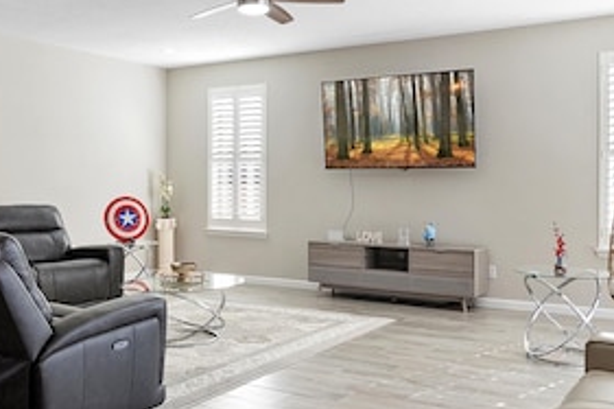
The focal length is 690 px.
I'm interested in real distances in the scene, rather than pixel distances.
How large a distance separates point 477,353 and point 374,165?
9.00 feet

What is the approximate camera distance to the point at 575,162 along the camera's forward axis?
6.33 m

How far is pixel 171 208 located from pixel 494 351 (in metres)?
4.97

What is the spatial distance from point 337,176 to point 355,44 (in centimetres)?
144

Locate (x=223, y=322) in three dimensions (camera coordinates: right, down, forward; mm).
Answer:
(-699, 978, 5806)

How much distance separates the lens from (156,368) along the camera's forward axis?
3.50m

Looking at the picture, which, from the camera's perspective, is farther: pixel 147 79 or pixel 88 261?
pixel 147 79

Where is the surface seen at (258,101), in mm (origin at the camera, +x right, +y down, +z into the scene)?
(-579, -1229, 8195)

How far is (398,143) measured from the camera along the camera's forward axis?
7.06 meters

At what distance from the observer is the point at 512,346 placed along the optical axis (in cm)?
513

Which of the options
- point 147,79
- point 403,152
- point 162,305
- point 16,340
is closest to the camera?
point 16,340

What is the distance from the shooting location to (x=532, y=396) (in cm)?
395

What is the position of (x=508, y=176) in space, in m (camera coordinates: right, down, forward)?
(1.91, -0.28, 6.68)

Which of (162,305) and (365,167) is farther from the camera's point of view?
(365,167)

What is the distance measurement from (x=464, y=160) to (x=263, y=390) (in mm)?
3571

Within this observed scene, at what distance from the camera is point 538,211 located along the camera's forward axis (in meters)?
6.53

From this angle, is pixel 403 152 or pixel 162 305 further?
pixel 403 152

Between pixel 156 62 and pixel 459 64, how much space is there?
12.1ft

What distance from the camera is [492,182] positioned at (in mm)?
6771

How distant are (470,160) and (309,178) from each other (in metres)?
1.95

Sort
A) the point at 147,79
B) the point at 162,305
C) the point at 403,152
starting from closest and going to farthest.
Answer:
the point at 162,305
the point at 403,152
the point at 147,79

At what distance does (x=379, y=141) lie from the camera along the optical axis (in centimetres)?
716

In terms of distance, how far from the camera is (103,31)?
21.9ft
